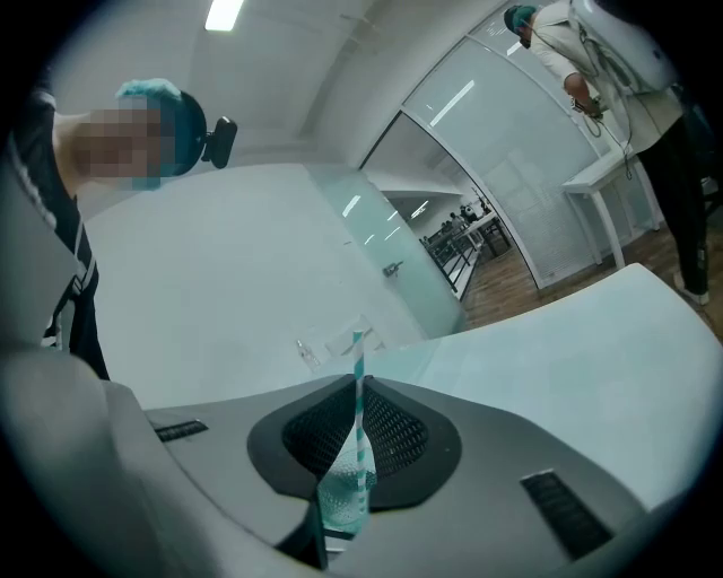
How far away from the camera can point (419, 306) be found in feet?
4.765

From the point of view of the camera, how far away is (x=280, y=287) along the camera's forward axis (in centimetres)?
96.4

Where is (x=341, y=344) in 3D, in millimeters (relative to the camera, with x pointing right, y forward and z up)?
(-125, 1017, -351)

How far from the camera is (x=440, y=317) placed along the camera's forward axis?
5.043 ft

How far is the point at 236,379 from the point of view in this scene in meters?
0.665

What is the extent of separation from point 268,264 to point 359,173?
1617 mm

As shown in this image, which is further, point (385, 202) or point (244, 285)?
point (385, 202)

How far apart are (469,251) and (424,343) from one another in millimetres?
4200

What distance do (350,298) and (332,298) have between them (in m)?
0.133

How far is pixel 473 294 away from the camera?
7.402 ft

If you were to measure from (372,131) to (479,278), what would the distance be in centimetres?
265.3

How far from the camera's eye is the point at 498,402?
161 mm

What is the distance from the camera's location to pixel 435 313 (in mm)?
1523

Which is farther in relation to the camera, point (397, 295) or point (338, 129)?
point (338, 129)

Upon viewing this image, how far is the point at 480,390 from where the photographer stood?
200 millimetres

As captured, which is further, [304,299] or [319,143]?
[319,143]

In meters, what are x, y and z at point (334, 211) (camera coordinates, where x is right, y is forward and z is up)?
(-0.238, 1.425, 0.671)
